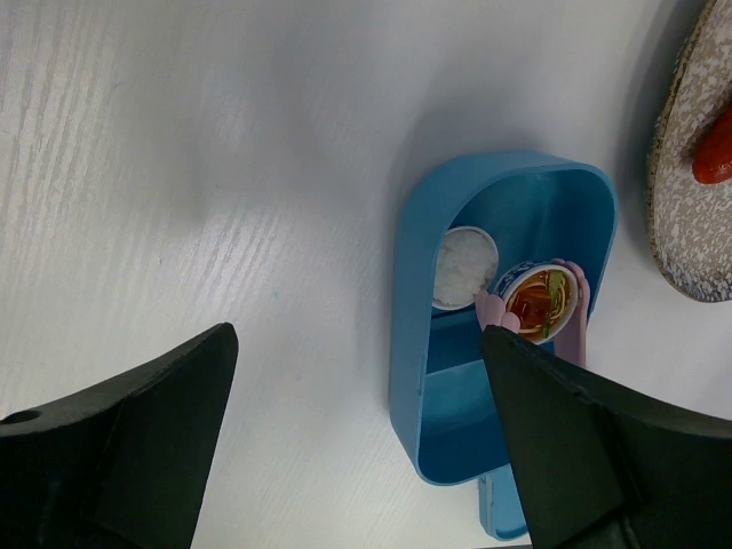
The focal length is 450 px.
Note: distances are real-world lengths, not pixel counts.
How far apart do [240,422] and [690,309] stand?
351 millimetres

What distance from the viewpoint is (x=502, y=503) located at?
367 mm

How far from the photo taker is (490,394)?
0.301m

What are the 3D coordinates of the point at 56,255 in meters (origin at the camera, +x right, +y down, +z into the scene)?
(-0.118, -0.009, 0.167)

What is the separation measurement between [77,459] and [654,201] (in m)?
0.293

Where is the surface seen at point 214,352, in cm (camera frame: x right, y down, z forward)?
(-4.4, 2.1, 12.8)

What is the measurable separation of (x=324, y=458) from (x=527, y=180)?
0.655ft

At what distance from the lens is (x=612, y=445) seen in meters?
0.074

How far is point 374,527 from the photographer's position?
32.9 cm

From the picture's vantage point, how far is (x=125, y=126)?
15.7 cm

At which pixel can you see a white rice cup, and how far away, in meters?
[463, 267], 0.208 meters

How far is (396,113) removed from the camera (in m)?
0.192

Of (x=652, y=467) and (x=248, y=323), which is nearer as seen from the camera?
(x=652, y=467)

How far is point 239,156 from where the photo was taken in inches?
6.92

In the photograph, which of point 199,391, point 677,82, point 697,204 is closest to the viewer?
point 199,391

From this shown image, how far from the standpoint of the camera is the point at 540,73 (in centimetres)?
20.9

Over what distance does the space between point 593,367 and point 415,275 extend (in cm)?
21.8

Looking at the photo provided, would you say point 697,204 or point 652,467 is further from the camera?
point 697,204
